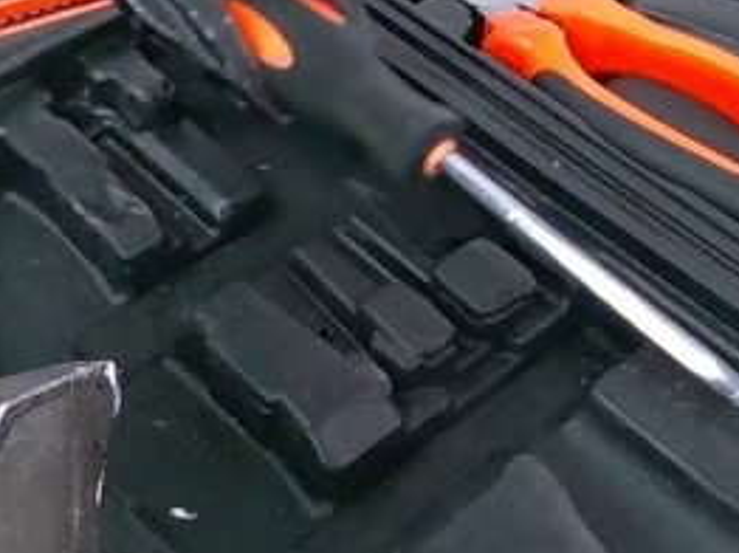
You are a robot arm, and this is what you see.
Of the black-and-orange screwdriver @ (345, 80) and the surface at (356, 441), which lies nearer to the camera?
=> The surface at (356, 441), by the look of it.
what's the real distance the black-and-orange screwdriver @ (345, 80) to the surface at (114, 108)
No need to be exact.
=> Estimated: 67 mm.
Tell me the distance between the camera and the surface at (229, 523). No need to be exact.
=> About 211 mm from the camera.
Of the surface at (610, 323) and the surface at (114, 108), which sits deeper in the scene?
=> My answer is the surface at (114, 108).
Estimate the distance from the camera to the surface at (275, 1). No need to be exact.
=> 265 mm, roughly.
